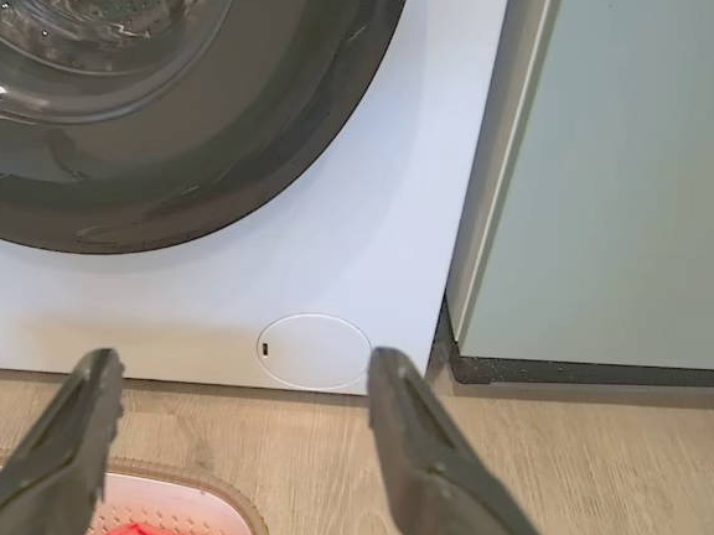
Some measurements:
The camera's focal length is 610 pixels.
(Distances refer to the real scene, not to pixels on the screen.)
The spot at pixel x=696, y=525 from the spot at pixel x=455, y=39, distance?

49.5 cm

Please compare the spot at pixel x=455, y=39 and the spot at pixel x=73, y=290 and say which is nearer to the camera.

The spot at pixel x=455, y=39

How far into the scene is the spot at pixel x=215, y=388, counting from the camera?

66.7 cm

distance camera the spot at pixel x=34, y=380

65.2 cm

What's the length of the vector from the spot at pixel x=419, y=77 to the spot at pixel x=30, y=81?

28.4 cm

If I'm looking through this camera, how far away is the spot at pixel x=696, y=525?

61.3 cm

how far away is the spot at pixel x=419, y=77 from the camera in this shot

42.7 cm

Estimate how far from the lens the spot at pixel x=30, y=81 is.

42.1 cm

